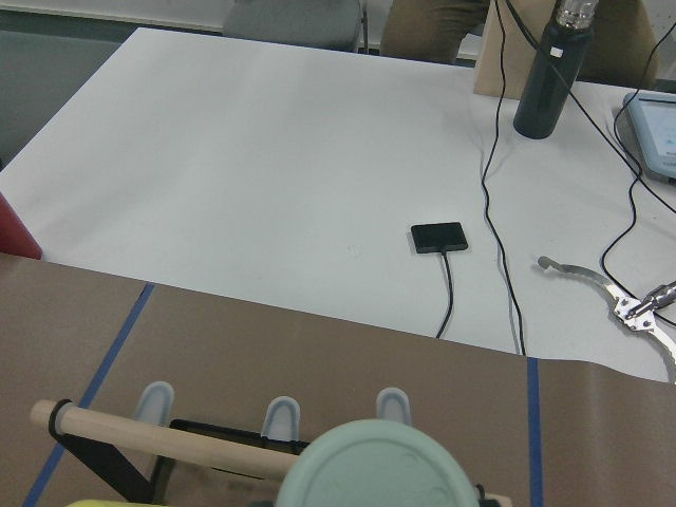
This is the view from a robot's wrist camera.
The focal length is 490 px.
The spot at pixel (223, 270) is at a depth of 66.7 cm.
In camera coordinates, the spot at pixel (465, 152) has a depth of 83.0 cm.
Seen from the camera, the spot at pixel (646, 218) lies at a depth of 73.9 cm.
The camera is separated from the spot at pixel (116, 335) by 48.9 cm.
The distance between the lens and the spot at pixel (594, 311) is 63.4 cm.
